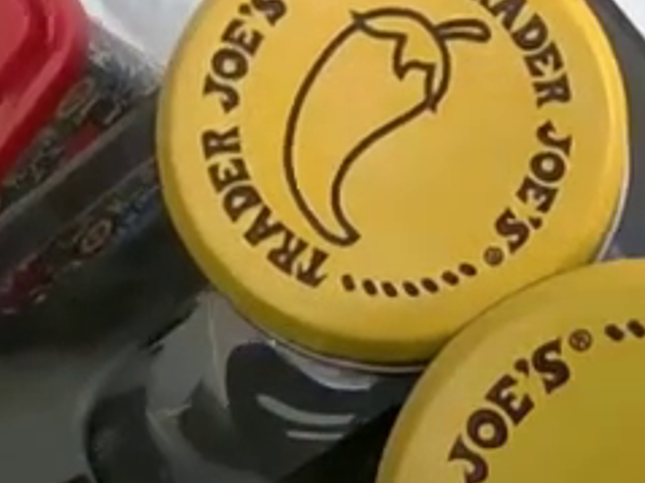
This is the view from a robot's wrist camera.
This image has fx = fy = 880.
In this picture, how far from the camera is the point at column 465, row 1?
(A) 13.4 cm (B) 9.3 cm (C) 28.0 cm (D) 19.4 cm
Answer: (B)
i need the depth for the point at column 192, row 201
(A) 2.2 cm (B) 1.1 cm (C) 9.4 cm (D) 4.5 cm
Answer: (C)
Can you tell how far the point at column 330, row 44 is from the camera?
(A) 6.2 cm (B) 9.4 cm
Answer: (B)
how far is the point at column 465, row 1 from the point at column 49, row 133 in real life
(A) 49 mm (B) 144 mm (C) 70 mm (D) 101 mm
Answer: (C)
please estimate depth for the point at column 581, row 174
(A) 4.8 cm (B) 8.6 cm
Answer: (B)
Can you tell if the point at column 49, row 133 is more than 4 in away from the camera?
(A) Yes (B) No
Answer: (A)
